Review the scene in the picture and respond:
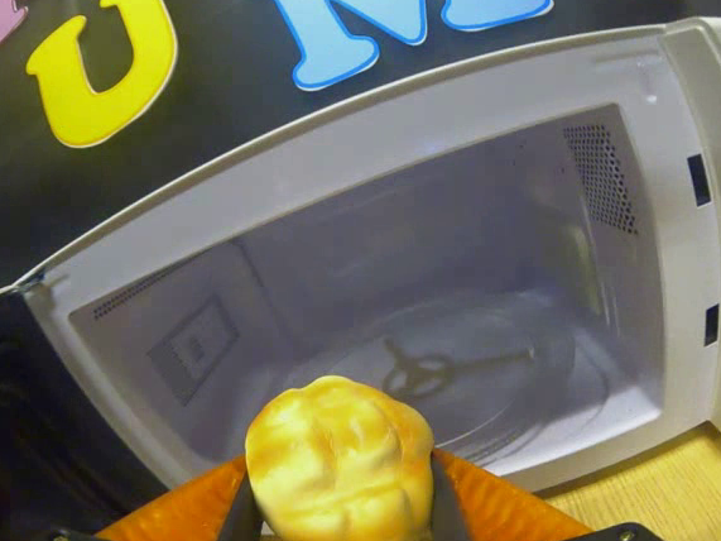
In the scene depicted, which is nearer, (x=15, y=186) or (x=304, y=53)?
(x=304, y=53)

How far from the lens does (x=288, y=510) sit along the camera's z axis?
3.98 inches

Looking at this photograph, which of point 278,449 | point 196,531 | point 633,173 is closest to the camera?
point 196,531

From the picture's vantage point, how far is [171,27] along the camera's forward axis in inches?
16.87

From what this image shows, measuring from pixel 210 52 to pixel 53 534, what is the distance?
1.832ft

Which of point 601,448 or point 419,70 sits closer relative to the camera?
point 601,448

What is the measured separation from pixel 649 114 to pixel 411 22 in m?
0.376

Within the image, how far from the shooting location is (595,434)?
0.169m

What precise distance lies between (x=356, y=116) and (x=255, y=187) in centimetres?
4.5

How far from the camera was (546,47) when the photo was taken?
113 millimetres

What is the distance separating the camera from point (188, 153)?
1.570 feet

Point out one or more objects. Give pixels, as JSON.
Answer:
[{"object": "glass turntable", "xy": [485, 378]}, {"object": "wooden table", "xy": [701, 516]}]

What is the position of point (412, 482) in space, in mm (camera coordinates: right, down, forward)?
(16, 72, 108)

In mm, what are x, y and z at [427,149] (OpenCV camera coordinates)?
(22, -46, 132)

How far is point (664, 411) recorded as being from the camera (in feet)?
0.506

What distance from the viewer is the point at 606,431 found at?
6.57 inches

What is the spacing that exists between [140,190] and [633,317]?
1.855 ft

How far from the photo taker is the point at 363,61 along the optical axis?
0.414m
